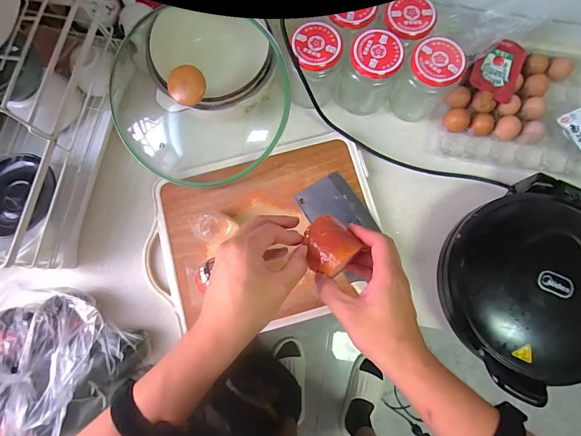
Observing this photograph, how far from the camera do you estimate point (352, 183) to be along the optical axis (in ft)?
2.042

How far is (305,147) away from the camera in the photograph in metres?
0.631

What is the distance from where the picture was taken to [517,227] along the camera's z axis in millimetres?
522

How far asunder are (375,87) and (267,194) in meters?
0.271

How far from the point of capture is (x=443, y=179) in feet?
2.085

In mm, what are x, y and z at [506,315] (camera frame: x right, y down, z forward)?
(314, 142, 499)

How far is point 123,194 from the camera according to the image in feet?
2.065

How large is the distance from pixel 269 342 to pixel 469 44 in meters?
1.124

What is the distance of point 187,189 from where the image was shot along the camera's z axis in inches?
23.77

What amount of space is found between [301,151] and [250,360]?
31.31 inches

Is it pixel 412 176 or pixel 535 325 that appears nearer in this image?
pixel 535 325

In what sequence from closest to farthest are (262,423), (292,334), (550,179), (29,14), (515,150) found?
(29,14)
(550,179)
(515,150)
(262,423)
(292,334)

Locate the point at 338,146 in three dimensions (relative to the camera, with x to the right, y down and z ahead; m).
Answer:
(0.089, -0.131, 0.633)

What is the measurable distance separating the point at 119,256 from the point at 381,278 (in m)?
0.484

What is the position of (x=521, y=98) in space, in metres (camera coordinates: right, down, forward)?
(0.432, -0.224, 0.642)

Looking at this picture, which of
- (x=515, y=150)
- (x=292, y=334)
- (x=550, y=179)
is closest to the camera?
(x=550, y=179)

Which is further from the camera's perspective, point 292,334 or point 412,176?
point 292,334

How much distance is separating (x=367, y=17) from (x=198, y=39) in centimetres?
29.6

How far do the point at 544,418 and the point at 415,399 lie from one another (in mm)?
1423

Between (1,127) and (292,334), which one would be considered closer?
(1,127)

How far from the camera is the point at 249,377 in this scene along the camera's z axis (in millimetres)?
1112

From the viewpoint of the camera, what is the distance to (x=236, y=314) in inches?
12.24

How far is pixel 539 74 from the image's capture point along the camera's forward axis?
631mm
